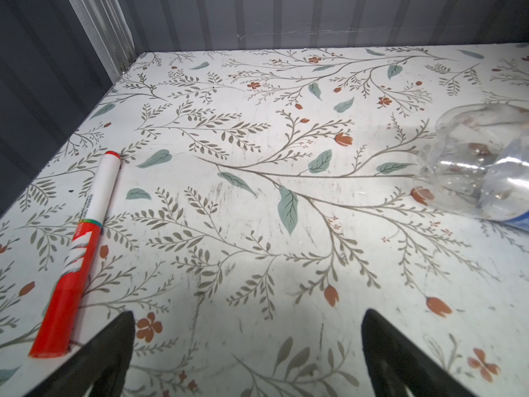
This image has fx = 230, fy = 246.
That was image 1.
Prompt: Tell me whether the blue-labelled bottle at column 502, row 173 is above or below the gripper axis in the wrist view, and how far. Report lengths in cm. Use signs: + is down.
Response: -4.0

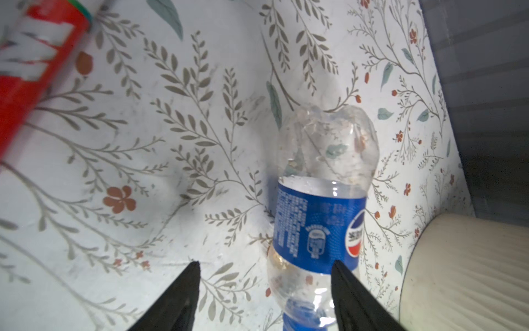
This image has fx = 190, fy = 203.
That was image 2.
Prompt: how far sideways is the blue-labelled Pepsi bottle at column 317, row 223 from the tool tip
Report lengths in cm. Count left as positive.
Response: -3.1

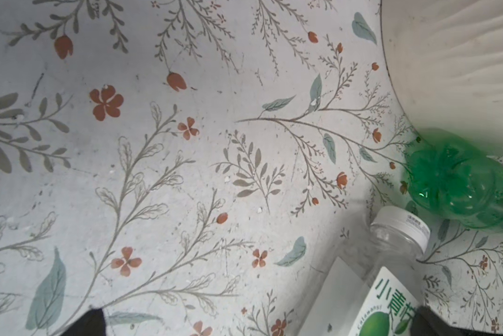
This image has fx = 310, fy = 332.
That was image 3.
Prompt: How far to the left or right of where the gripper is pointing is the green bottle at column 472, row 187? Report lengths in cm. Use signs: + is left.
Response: -17.0

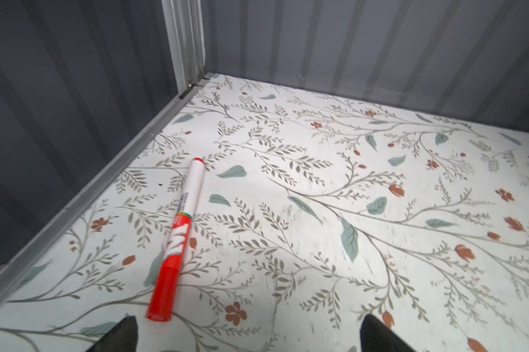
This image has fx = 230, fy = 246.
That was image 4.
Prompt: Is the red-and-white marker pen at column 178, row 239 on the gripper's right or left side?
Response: left

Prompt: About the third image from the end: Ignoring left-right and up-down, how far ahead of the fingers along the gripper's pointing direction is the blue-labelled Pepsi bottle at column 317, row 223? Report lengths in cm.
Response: 1.9

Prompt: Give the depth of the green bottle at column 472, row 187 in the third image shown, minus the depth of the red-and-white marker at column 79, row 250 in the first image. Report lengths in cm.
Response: 9.3

